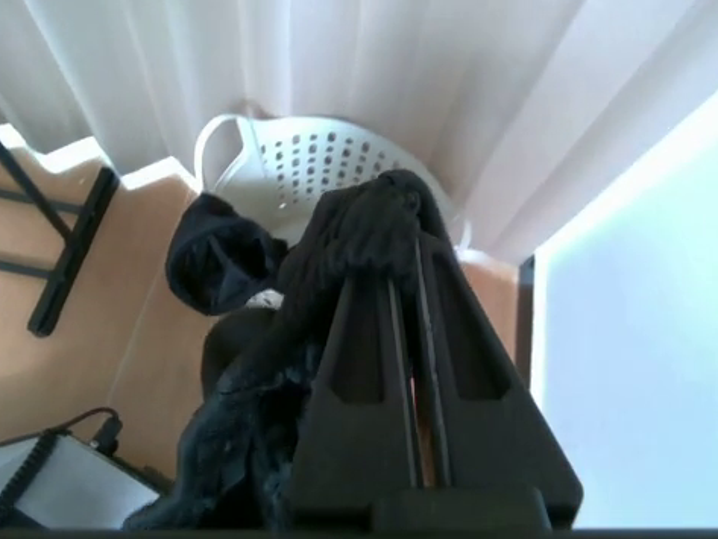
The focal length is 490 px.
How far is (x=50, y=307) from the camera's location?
102.8 centimetres

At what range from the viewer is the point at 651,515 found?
0.625 m

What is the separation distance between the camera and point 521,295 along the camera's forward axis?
1.192 meters

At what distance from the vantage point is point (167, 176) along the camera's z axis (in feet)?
3.997

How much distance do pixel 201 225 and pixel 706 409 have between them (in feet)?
2.374

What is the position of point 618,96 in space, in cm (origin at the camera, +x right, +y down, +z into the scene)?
(37.7, -25.1, 71.5)

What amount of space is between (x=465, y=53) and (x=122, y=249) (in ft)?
2.765

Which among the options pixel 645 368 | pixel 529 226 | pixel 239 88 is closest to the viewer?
pixel 645 368

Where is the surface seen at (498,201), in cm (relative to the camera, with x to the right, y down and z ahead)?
(28.2, -13.7, 99.7)

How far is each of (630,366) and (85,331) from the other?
102.0cm

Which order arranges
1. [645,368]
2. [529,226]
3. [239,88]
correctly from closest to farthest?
[645,368] → [239,88] → [529,226]

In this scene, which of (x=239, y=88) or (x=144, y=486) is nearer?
(x=144, y=486)

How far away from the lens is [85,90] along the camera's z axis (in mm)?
934

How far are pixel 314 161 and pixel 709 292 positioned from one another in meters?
0.720

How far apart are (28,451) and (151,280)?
45.7 cm

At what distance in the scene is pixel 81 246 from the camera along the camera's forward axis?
1095 mm

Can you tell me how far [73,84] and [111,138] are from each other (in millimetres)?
173

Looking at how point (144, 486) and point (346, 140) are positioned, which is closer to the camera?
point (144, 486)

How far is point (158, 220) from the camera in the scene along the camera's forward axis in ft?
3.831

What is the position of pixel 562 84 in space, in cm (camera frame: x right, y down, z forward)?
(29.2, -26.4, 70.7)

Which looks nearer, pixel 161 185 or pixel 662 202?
pixel 662 202

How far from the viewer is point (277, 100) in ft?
2.913

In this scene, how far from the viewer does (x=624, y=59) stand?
65.1 centimetres
